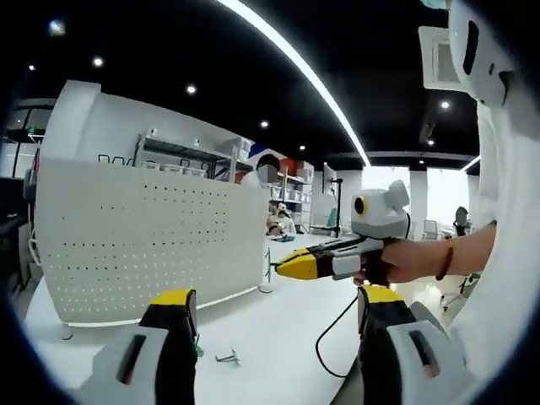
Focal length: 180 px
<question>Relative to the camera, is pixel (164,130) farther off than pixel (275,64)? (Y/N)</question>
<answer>Y</answer>
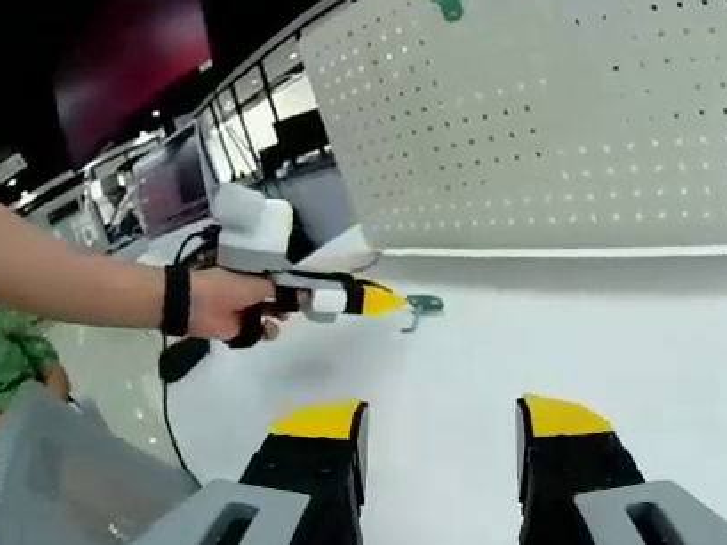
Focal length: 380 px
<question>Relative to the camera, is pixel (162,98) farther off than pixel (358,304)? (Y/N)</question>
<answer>Y</answer>
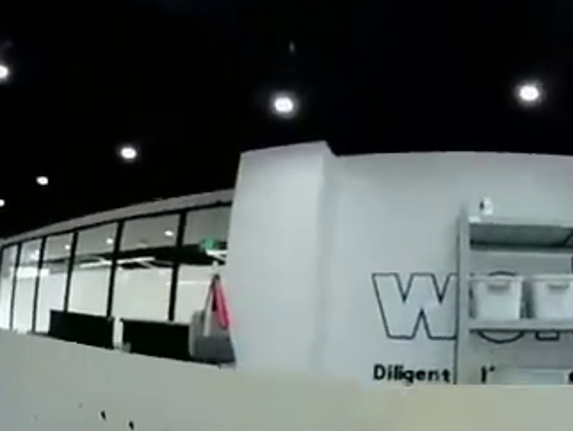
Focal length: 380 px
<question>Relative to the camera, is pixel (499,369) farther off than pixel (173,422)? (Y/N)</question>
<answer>Y</answer>
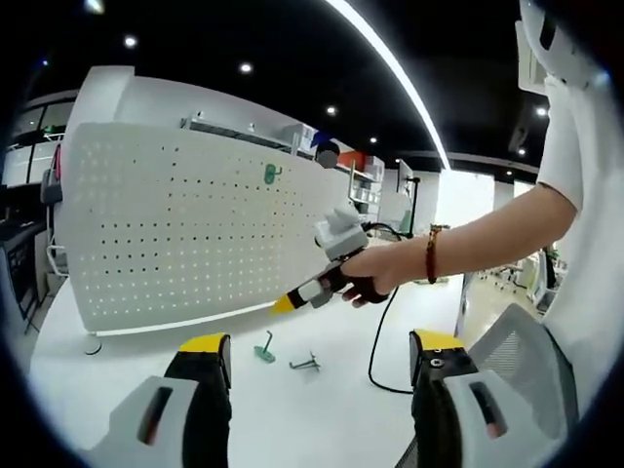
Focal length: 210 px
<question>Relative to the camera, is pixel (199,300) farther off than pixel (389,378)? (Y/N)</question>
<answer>Y</answer>
